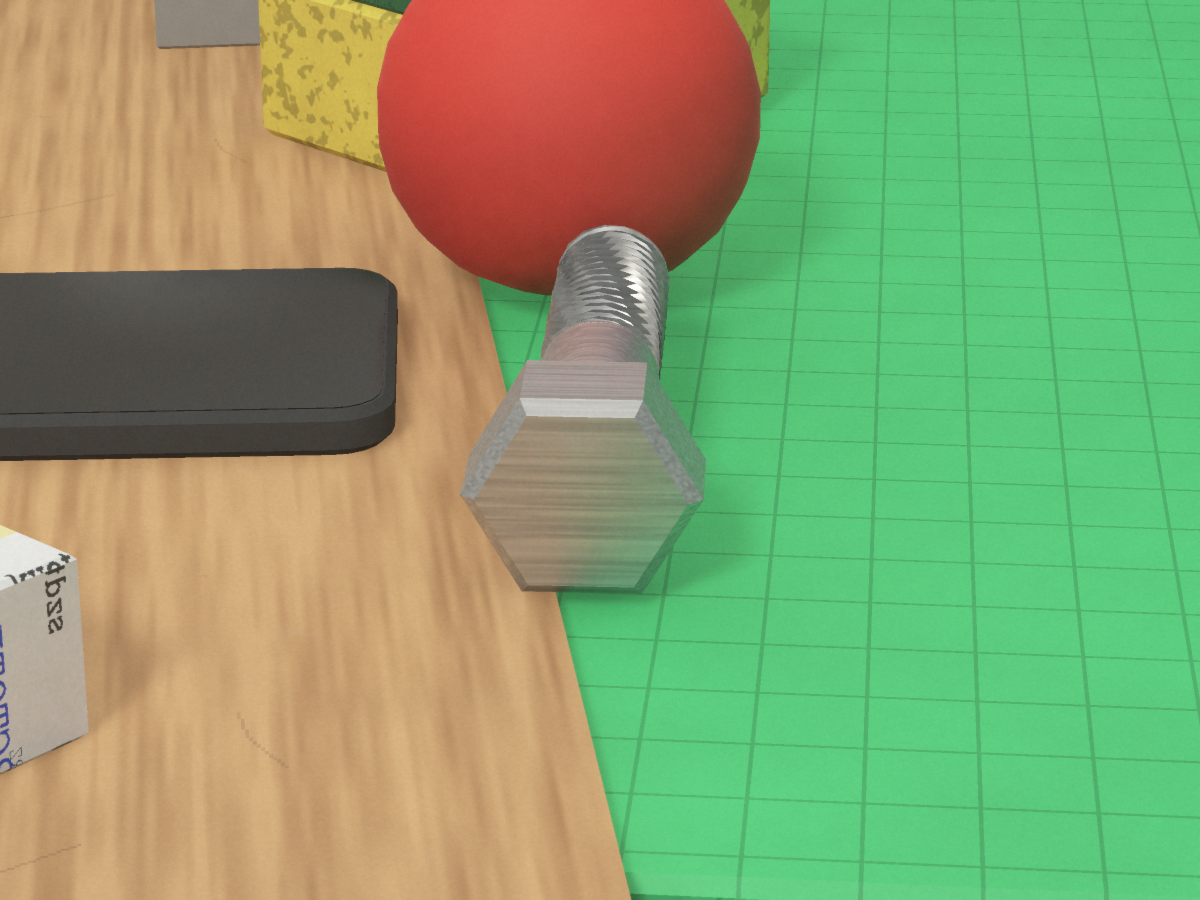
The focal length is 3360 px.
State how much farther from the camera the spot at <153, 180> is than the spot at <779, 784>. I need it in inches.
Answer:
roughly 9.0 inches
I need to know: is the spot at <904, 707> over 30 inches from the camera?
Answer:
no
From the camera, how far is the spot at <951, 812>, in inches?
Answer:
roughly 17.5 inches
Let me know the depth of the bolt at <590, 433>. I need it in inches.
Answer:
roughly 19.2 inches
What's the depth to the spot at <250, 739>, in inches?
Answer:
roughly 18.0 inches
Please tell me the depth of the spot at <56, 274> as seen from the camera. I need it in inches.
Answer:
roughly 23.8 inches
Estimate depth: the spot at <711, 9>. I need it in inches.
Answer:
roughly 23.5 inches
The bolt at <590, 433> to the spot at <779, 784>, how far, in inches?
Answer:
roughly 2.6 inches
